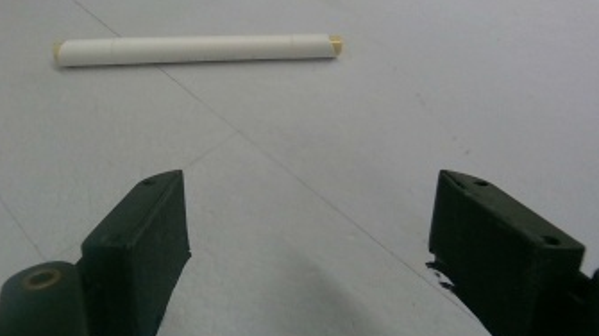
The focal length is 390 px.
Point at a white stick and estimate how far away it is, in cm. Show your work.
Location: (199, 49)
Endpoints: (54, 54), (342, 44)
Span in the image = sqrt((342 - 54)**2 + (54 - 44)**2) = 288 px
Actual span ~ 14.7 cm
Distance = focal length * actual span / span in the image = 390 * 14.7 / 288 = 19.9 cm
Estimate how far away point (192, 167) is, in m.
0.167
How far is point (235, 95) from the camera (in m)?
0.195
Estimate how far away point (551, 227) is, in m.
0.071
